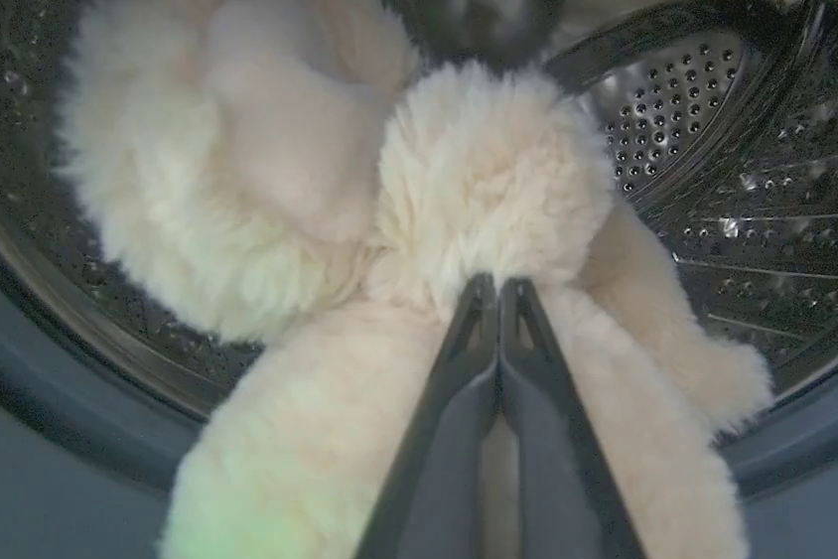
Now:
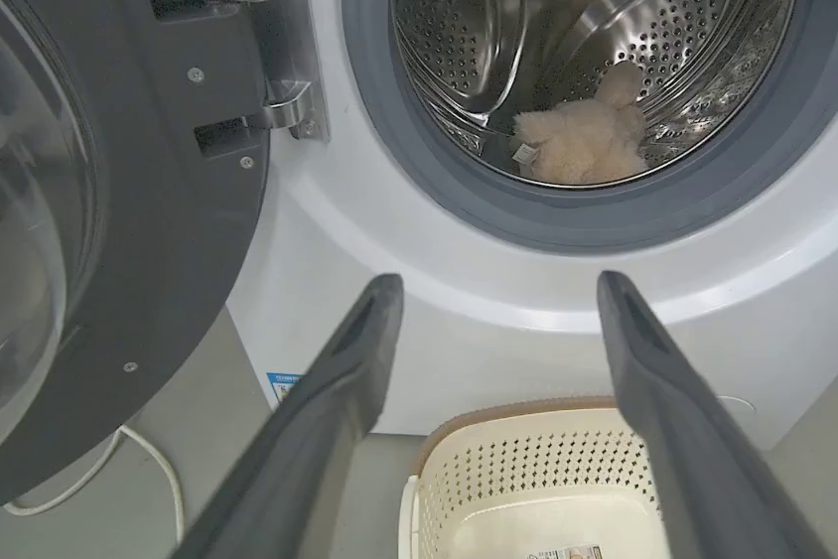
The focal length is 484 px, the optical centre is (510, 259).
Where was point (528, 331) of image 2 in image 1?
out of view
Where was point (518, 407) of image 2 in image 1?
out of view
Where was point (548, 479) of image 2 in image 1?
out of view
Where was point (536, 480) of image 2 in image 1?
out of view
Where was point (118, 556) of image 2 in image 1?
out of view
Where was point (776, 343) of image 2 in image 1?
out of view
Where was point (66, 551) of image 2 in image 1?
out of view
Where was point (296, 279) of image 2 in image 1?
out of view
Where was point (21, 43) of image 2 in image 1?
out of view
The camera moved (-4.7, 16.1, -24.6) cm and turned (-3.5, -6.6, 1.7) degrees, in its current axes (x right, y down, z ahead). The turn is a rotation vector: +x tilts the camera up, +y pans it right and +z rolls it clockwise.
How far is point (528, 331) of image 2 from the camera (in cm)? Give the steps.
In image 1: out of view, so can't triangulate
Depth ≈ 45.7 cm
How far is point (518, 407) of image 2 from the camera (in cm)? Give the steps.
In image 1: out of view, so can't triangulate
Depth ≈ 48.3 cm
